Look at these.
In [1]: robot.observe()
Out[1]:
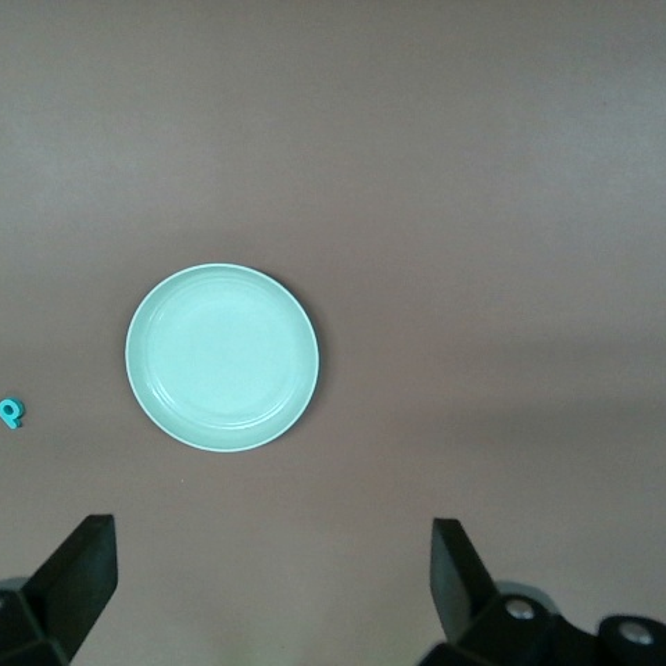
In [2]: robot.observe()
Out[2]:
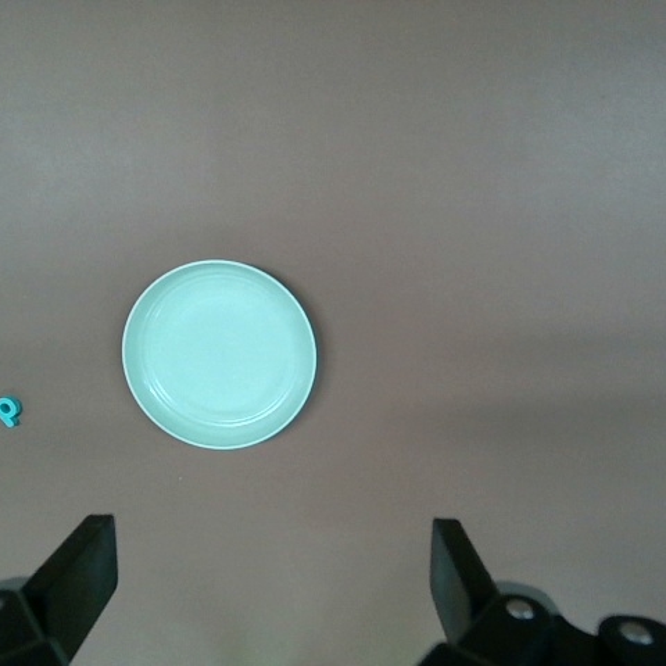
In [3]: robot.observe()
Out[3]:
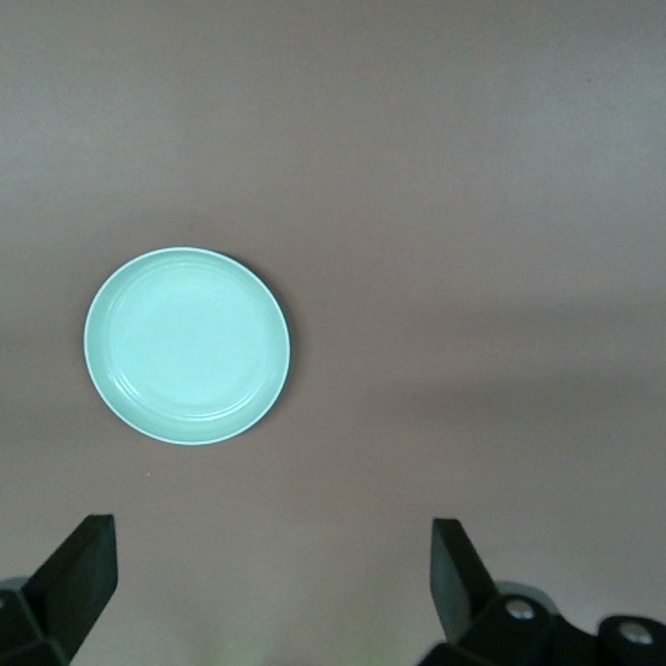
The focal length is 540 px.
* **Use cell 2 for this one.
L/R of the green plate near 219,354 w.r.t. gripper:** Left.
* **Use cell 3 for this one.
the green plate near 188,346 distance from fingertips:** 16 inches.
